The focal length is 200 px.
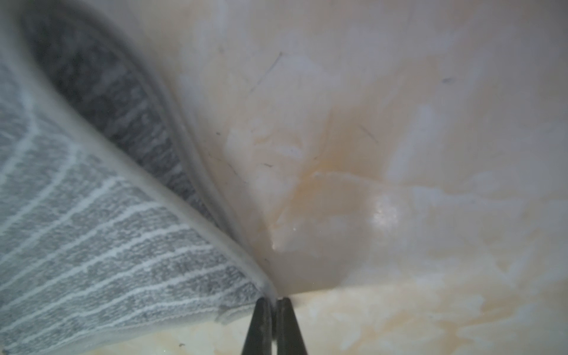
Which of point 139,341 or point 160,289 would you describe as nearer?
point 160,289

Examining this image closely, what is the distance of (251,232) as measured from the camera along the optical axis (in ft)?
0.29

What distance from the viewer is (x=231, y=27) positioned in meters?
0.06

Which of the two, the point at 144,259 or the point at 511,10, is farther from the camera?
the point at 144,259

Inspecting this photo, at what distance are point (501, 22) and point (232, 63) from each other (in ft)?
0.24

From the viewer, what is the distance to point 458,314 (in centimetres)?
8.5

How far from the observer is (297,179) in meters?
0.07

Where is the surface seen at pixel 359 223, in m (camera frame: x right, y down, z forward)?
(0.031, 0.015, 0.078)

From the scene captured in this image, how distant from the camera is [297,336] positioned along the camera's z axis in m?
0.07

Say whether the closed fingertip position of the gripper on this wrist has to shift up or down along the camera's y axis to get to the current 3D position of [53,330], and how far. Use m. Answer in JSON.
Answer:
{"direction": "down", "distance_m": 0.020}

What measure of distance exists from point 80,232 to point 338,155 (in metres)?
0.10

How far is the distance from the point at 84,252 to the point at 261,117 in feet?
0.28

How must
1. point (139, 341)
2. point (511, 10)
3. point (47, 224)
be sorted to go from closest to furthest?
point (511, 10) → point (47, 224) → point (139, 341)

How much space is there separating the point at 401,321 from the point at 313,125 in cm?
9.3

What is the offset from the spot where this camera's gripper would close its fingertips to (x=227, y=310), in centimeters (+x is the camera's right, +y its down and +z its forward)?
(-2.7, 0.8, 0.3)

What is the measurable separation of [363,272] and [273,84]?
79 millimetres

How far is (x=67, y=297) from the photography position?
9.1 centimetres

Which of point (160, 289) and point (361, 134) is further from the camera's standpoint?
point (160, 289)

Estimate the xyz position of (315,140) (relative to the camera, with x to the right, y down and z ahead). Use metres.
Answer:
(0.012, -0.014, 0.069)

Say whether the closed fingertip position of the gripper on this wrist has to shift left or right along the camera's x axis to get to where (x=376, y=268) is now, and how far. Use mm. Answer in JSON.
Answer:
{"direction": "right", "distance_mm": 40}

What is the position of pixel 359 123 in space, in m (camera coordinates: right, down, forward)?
(0.026, -0.018, 0.064)

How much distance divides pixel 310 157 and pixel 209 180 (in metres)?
0.04

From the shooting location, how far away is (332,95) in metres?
0.06

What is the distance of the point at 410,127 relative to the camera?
0.06m

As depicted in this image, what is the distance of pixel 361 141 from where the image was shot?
2.61 inches

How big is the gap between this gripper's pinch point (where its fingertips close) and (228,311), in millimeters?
28

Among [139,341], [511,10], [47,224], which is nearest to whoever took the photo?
[511,10]
